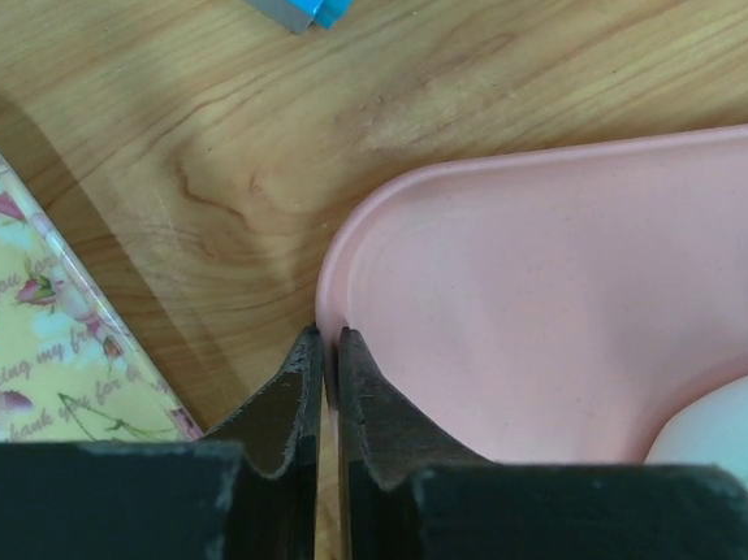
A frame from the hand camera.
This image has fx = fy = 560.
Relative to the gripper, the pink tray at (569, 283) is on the right.
